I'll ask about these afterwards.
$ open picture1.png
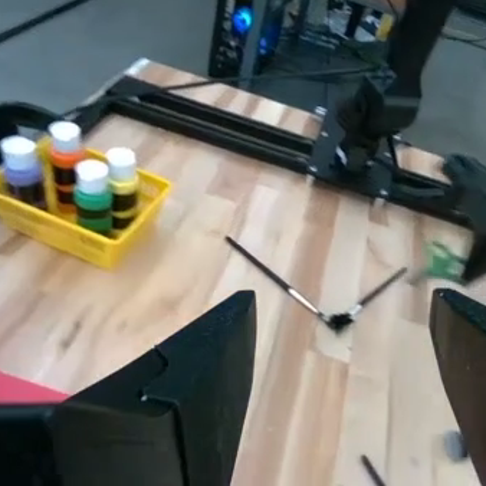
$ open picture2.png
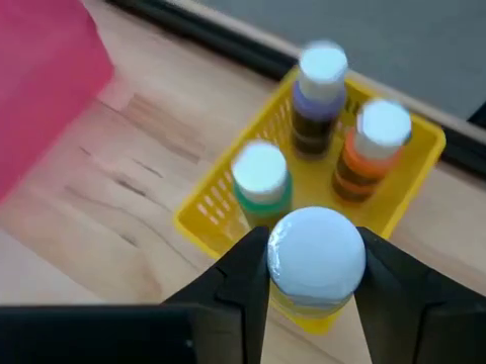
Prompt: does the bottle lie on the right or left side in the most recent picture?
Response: right

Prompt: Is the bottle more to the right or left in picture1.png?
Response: left

